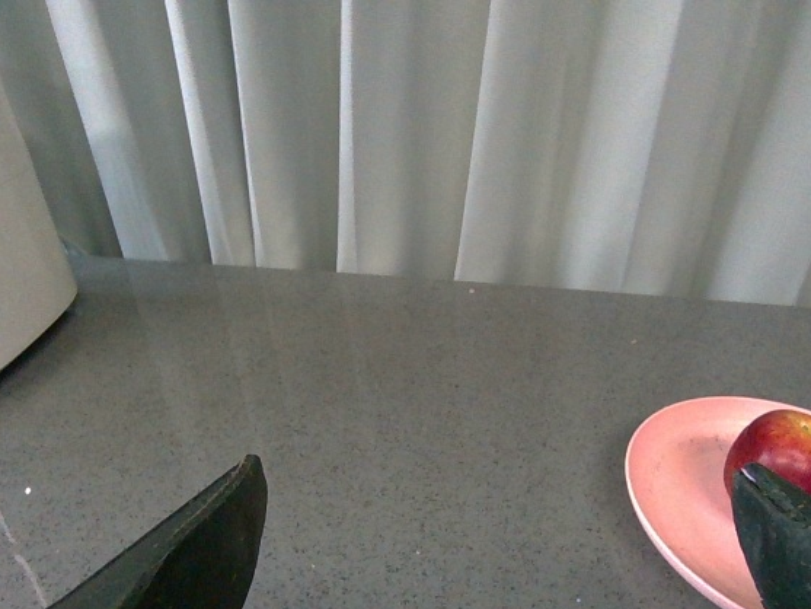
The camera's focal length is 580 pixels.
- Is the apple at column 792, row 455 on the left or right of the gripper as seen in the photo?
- Right.
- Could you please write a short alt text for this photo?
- A red fruit rests on a pink plate at the edge of a speckled grey surface, with pale curtains behind.
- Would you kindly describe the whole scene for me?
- The view looks across a mostly empty, speckled grey surface towards pale grey curtains hanging in folds. A pink plate holding a red, rounded fruit is partly visible at the right, and part of a smooth, light-coloured object appears at the left edge. Two dark gripper fingers reach in from the bottom of the picture.
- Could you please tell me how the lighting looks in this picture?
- Soft and fairly dim
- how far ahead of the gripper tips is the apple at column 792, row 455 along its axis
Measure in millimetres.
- Approximately 209 millimetres.
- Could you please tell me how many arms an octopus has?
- Eight arms
